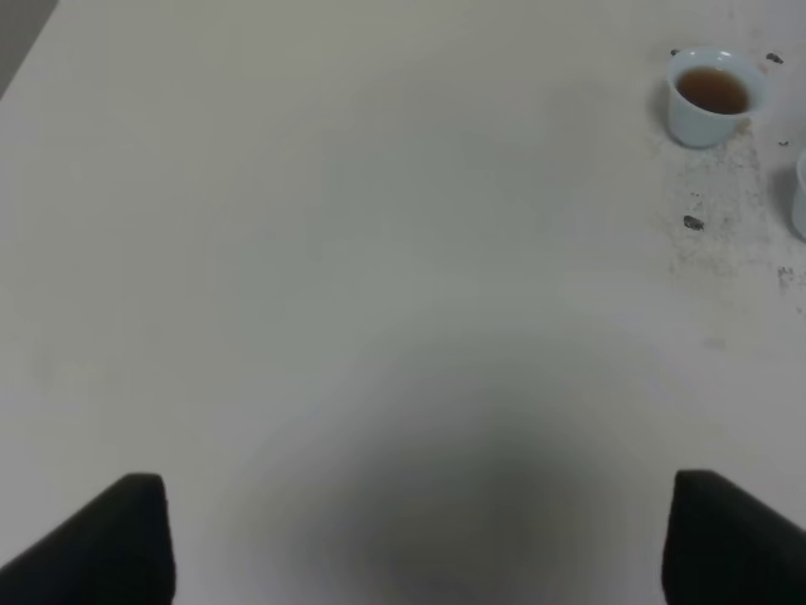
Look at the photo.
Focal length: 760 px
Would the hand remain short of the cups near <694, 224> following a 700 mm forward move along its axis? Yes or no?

No

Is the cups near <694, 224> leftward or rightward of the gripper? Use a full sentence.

The cups near <694, 224> lies to the gripper's right.

